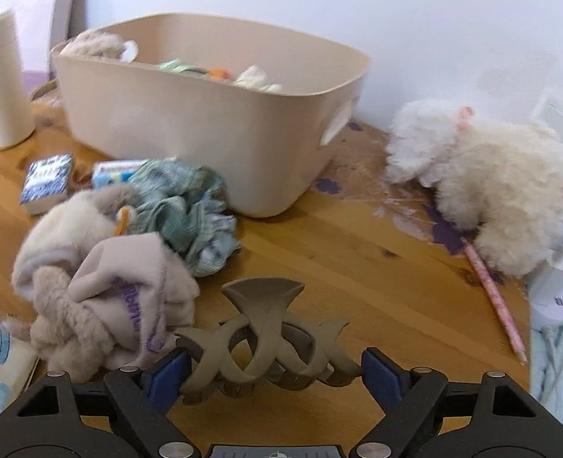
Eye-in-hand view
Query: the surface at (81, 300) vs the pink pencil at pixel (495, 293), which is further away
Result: Farther: the pink pencil at pixel (495, 293)
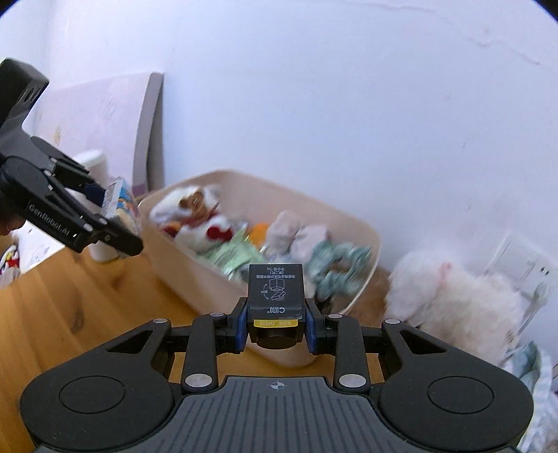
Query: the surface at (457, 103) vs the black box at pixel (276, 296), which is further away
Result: Farther: the surface at (457, 103)
